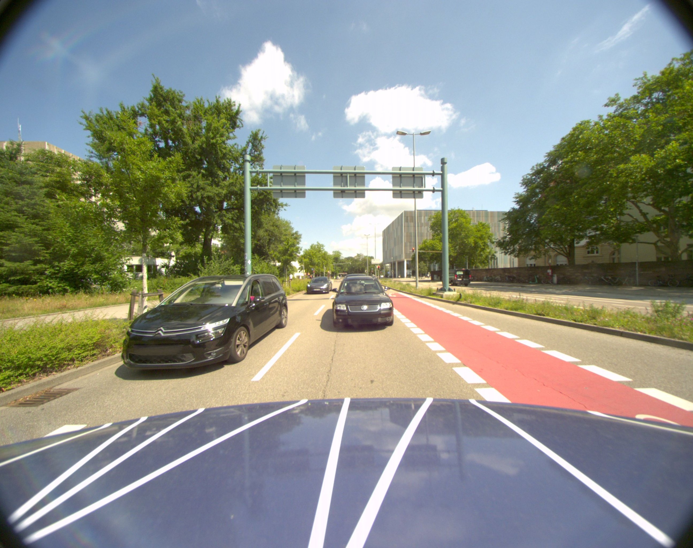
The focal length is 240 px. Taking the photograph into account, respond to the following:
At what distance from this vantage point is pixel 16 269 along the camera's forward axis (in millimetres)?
11127

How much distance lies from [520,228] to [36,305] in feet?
122

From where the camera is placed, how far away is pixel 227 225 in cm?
2280

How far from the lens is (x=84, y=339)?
460cm

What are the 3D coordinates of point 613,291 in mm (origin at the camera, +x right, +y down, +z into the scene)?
(20680, 1126, 18907)

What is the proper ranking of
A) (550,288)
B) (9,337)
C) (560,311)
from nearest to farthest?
1. (9,337)
2. (560,311)
3. (550,288)

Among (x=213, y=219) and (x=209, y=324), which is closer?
(x=209, y=324)

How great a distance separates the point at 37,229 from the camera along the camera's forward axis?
39.0 ft

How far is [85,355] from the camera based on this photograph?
4.39 m

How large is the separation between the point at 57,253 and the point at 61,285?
1.72 meters

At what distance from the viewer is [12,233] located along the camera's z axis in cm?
1154

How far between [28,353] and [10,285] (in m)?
13.5

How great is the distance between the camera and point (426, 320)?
8248mm

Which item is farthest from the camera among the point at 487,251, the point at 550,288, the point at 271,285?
the point at 487,251

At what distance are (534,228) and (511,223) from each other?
290cm

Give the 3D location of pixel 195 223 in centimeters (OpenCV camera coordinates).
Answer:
(-1374, -479, 2195)

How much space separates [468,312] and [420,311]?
176 cm

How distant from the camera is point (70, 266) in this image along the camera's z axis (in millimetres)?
12170

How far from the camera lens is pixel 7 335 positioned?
3.89 meters

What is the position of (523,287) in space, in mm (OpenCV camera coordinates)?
(20250, 1221, 28089)

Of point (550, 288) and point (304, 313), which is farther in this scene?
point (550, 288)

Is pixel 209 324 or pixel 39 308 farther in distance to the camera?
pixel 39 308

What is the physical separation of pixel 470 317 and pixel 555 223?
73.9 ft
